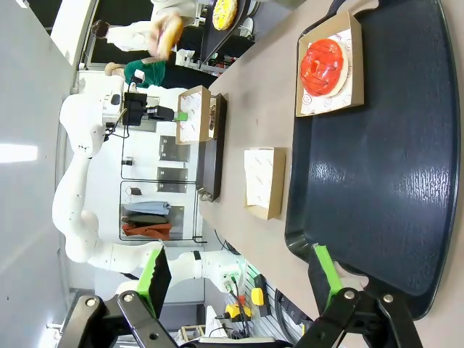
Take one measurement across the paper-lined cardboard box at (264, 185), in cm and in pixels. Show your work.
Real span ≈ 14.9 cm
Edges: (264, 147), (264, 219)
Span in the image = 219 - 147 = 72 px
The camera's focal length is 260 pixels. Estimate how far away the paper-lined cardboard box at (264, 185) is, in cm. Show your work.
Distance from the camera = focal length * real span / span in the image = 260 * 14.9 / 72 = 53.8 cm
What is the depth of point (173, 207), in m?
4.082
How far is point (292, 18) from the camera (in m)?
0.482
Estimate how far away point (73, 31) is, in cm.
284.9
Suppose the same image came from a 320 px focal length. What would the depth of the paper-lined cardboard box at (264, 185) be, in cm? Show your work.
Distance from the camera = focal length * real span / span in the image = 320 * 14.9 / 72 = 66.2 cm
